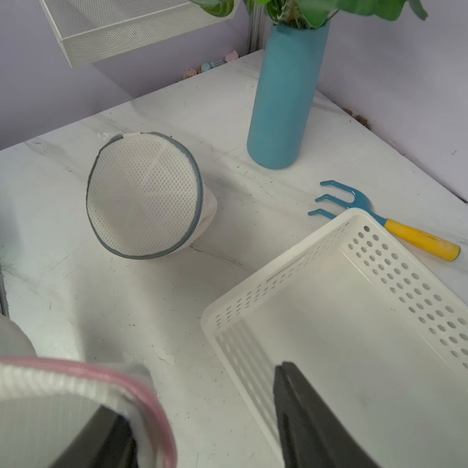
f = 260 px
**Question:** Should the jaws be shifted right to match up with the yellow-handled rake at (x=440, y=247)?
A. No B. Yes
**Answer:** B

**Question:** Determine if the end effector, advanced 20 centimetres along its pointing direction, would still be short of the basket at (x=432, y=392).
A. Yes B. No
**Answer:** B

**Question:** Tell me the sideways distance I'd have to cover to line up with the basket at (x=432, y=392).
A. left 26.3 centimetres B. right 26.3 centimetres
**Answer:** B

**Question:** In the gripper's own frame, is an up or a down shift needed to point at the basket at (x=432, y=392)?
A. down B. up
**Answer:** A

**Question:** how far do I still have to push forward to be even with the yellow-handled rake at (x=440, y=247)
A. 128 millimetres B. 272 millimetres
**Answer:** B

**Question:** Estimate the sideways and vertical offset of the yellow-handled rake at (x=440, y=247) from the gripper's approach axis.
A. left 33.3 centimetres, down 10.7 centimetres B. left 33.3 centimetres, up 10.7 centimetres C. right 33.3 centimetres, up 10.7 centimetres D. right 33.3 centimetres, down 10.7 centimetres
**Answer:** D

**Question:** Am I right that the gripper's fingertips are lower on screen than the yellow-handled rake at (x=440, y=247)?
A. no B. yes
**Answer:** B

